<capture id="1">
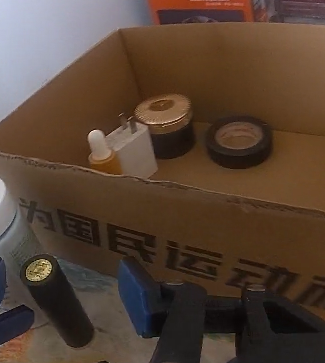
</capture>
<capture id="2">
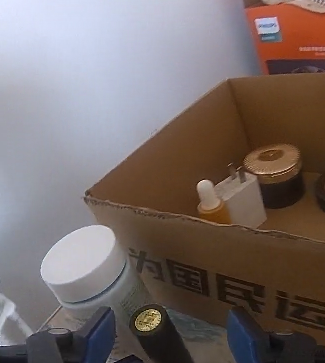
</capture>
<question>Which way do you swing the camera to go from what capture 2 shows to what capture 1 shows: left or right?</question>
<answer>Right.</answer>
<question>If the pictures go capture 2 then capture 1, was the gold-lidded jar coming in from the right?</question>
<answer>Yes.</answer>
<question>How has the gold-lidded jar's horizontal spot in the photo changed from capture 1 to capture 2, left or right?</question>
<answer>Right.</answer>
